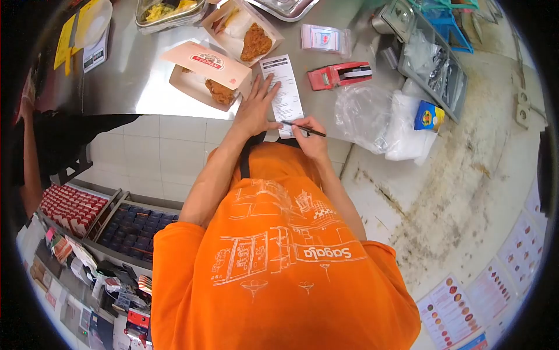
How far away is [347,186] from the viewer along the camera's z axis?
146.8cm

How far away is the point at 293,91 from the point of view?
1.437ft

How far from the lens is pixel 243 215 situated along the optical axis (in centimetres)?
26.8

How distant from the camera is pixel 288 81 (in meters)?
0.422

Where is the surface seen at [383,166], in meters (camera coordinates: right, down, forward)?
(0.688, -0.046, 1.075)

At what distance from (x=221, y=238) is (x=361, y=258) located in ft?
0.668

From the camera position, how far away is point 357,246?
0.782 ft

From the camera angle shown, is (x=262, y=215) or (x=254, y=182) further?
(x=254, y=182)

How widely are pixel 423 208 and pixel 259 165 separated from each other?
88.3cm

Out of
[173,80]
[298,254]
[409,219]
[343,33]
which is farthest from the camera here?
[409,219]

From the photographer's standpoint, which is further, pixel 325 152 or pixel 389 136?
pixel 389 136

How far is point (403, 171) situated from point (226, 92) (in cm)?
103.1

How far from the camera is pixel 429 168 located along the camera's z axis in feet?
2.297

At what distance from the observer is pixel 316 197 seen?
316 mm

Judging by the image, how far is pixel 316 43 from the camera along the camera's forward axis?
1.186 feet

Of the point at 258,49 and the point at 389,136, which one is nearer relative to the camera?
the point at 258,49

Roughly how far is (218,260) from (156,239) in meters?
0.165

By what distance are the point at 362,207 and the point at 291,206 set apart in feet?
3.775

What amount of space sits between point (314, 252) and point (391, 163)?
102.8cm

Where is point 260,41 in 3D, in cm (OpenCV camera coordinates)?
(-4.8, -29.8, 32.1)

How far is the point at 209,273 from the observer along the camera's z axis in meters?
0.180

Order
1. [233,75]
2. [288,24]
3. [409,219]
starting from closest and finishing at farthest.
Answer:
[233,75] → [288,24] → [409,219]

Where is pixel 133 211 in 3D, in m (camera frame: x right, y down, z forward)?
(-1.334, 0.349, 1.168)
